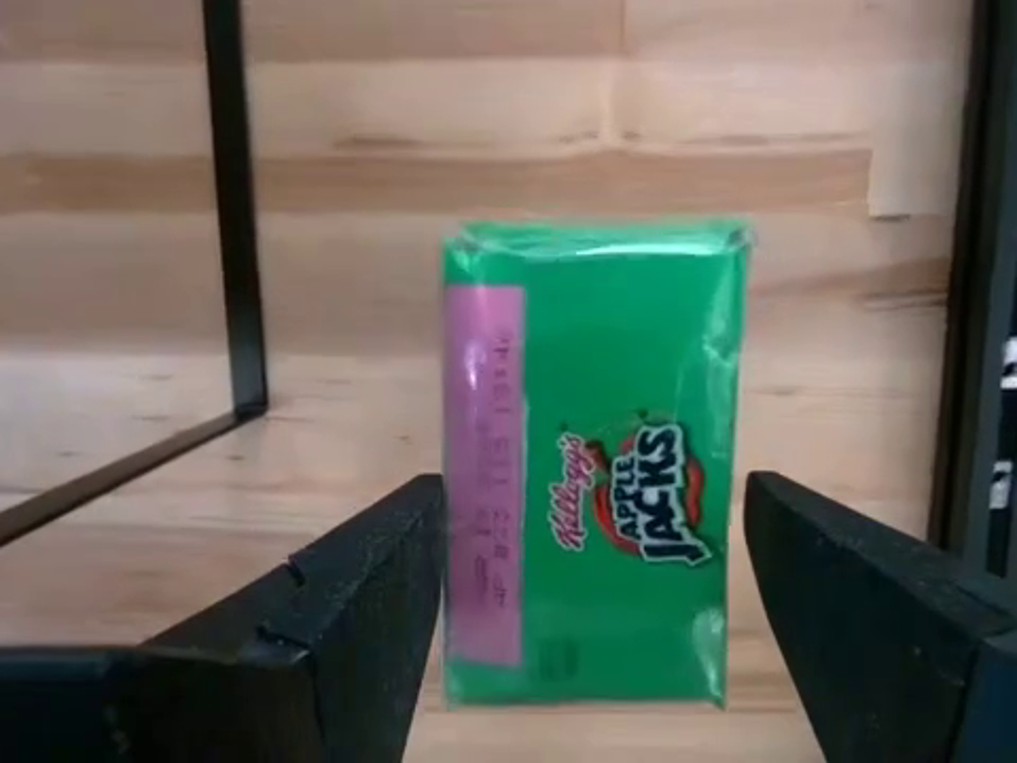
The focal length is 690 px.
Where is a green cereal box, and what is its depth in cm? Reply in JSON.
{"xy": [594, 308], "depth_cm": 9.8}
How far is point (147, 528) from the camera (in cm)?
22.8
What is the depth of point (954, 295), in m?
0.210
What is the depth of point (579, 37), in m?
0.202
